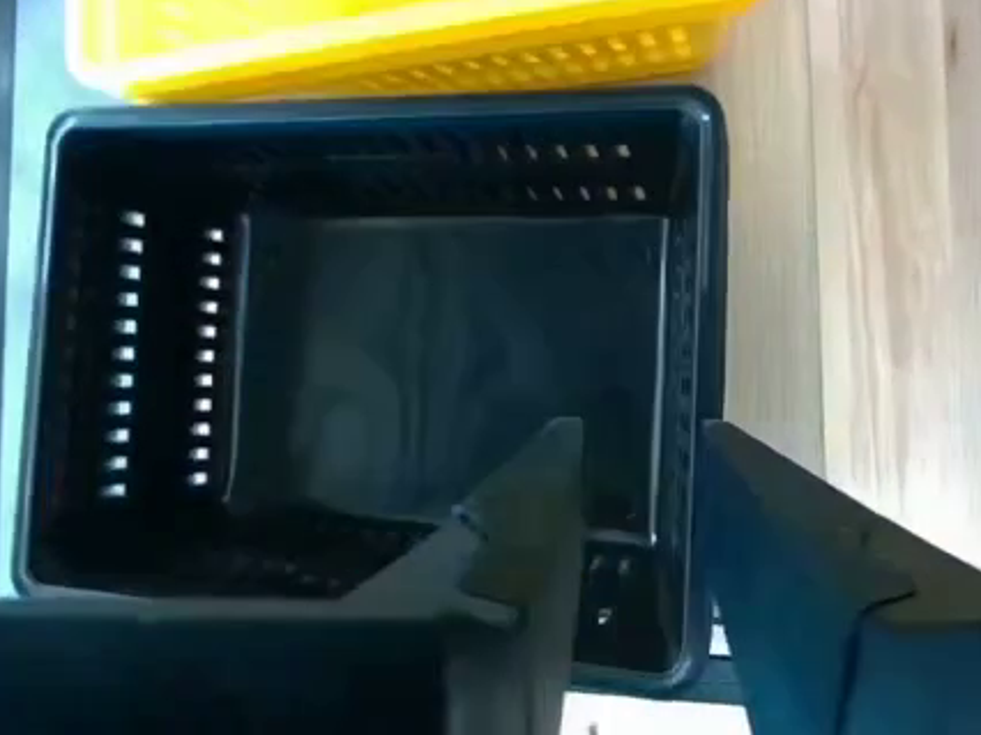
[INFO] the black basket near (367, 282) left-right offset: 79 mm left
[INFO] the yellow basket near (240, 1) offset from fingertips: 111 mm left, 71 mm up, 137 mm forward
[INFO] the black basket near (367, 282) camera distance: 232 mm
